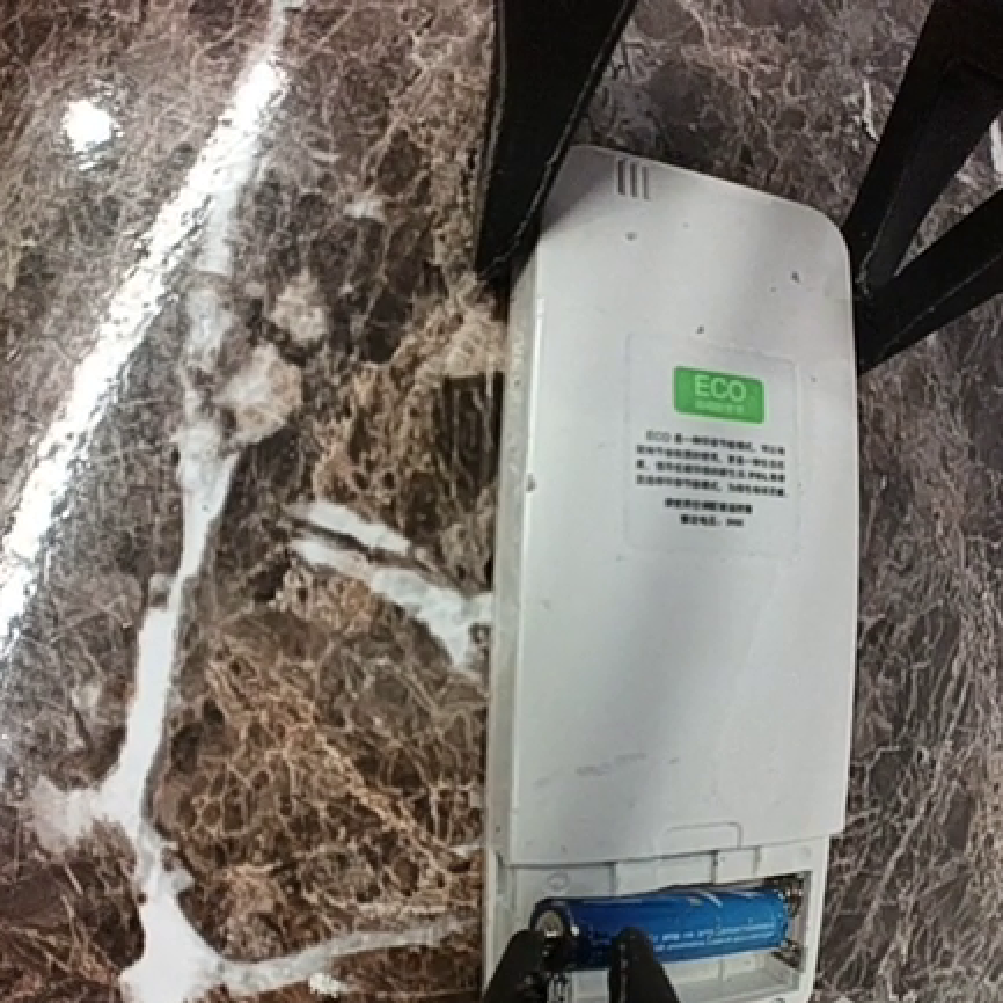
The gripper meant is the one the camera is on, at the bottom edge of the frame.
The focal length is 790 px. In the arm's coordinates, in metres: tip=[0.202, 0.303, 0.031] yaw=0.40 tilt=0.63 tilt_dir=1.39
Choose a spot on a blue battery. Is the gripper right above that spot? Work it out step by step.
Blue battery: at (693, 925)
Going straight down, the gripper lands at: (579, 960)
Gap right in the picture ≈ 0.018 m
Gap up in the picture ≈ 0.002 m
Picture right, in the arm's axes = (cos(yaw), sin(yaw)) = (cos(0.40), sin(0.40)) = (0.921, 0.389)
Picture up, in the arm's axes = (-sin(yaw), cos(yaw)) = (-0.389, 0.921)
Move = gap right × picture right + gap up × picture up = 0.018 × (0.921, 0.389) + 0.002 × (-0.389, 0.921) = (0.016, 0.009) m
New position = tip + move = (0.202, 0.303) + (0.016, 0.009) = (0.218, 0.312) m
Length of the move = √(0.016² + 0.009²) = 0.018 m
Lined up (within 0.02 m)? 0.018 < 0.02, so yes
